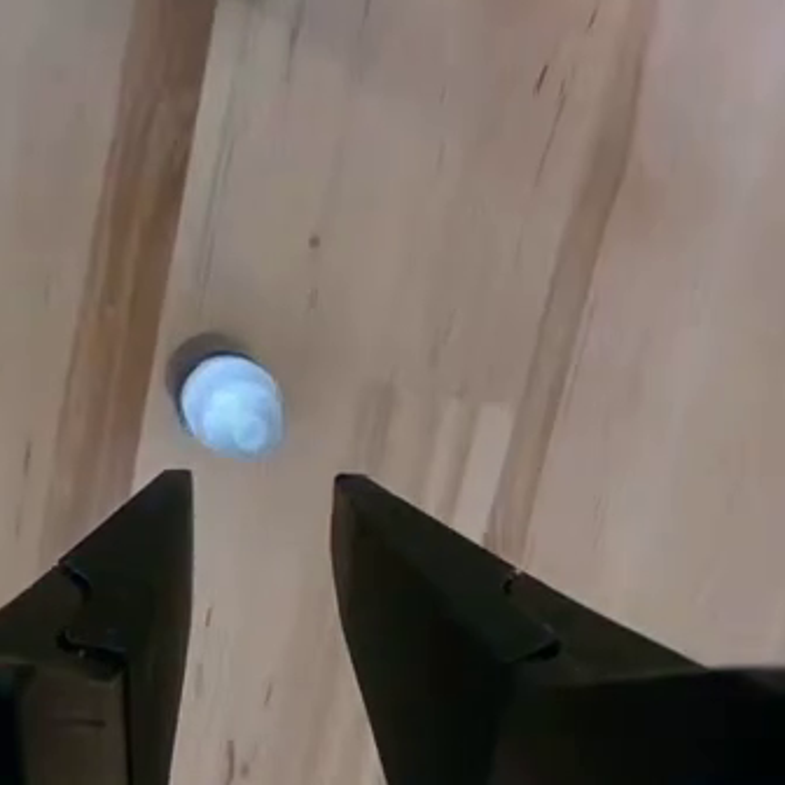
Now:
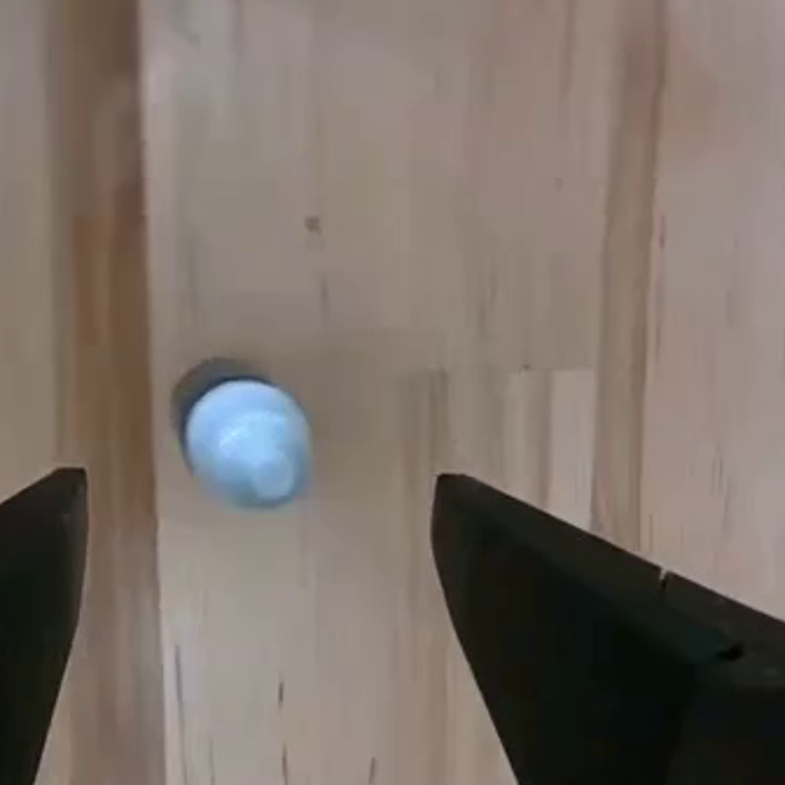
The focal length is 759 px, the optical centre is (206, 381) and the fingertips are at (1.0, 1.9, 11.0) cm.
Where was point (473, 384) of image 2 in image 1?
[416, 400]
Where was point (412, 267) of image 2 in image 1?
[387, 294]
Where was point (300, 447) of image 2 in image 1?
[273, 417]
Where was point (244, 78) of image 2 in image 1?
[285, 108]
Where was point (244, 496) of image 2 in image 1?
[226, 445]
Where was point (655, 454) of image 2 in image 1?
[549, 486]
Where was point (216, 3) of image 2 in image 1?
[276, 40]
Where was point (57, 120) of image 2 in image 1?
[124, 110]
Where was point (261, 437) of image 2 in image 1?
[246, 404]
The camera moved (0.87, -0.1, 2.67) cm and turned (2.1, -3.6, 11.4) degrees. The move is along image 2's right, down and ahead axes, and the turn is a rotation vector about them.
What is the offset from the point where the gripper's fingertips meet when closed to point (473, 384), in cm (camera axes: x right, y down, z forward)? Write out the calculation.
In image 1: (416, 400)
Lens distortion: small
Corrected for the turn = (416, 400) rotated by (-2.1, 3.6, -11.4) degrees = (471, 381)
Shift in y = 381 - 384 = -3 px, too small to triangulate
Depth: about 14.8 cm
Right of the camera = (x - centre x) * depth / focal length = (473 - 206) * 14.8 / 759 = 5.2 cm
Down from the camera = (y - centre y) * depth / focal length = (384 - 381) * 14.8 / 759 = 0.1 cm
From the fingertips = (right, down, depth) - fingertips = (5.2, 0.1, 14.8) - (1.0, 1.9, 11.0) = (4.2, -1.8, 3.8) cm
Between the fingers? no
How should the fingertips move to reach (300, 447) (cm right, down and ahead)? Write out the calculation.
In image 1: (273, 417)
Lens distortion: small
Corrected for the turn = (273, 417) rotated by (-2.1, 3.6, -11.4) degrees = (330, 426)
Shift in x = 330 - 300 = 30 px
Pixels from centre = 330 - 206 = 124 px
Depth = (focal length * move right - pixels from centre * move ahead) / shift = (759 * 0.87 - 124 * 2.67) / 30 = (660.33 - 331.08) / 30 = 329.25 / 30 = 11.0 cm
Right of the camera = (x - centre x) * depth / focal length = (300 - 206) * 11.0 / 759 = 1.4 cm
Down from the camera = (y - centre y) * depth / focal length = (447 - 381) * 11.0 / 759 = 1.0 cm
From the fingertips = (right, down, depth) - fingertips = (1.4, 1.0, 11.0) - (1.0, 1.9, 11.0) = (0.4, -0.9, 0.0) cm
Between the fingers? yes
